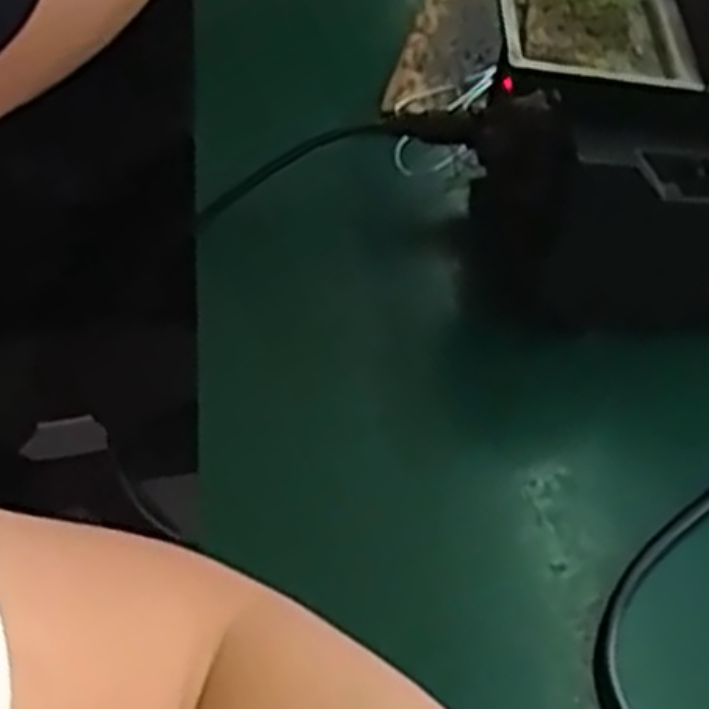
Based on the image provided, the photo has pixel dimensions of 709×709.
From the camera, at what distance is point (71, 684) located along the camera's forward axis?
264 millimetres

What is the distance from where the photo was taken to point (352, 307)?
0.492 m

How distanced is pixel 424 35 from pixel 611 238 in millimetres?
200

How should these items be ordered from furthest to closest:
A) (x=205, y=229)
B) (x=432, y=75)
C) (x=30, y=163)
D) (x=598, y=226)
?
(x=30, y=163)
(x=432, y=75)
(x=205, y=229)
(x=598, y=226)

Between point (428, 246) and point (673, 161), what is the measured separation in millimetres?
134

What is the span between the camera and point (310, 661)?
287 mm

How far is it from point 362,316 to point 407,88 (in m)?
0.130

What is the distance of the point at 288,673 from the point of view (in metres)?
0.281

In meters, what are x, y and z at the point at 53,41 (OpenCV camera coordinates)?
(-0.143, -0.150, 0.547)

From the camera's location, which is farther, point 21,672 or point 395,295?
point 395,295

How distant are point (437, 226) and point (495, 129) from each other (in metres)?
0.069

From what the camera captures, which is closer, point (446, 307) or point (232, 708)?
point (232, 708)

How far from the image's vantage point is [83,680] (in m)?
0.265

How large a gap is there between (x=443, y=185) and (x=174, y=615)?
285mm

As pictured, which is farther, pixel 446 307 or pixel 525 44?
pixel 446 307

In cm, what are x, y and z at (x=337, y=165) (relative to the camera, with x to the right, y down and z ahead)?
(-0.7, -8.2, 49.3)

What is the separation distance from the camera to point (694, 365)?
0.446m

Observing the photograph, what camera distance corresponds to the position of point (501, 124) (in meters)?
0.446

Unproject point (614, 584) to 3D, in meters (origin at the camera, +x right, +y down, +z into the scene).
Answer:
(0.089, 0.078, 0.390)

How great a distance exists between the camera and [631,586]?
38.9 centimetres

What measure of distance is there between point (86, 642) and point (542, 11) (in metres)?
0.274

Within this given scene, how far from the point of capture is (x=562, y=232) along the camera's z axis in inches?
17.04

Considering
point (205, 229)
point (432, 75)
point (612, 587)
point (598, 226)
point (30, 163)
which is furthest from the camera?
point (30, 163)
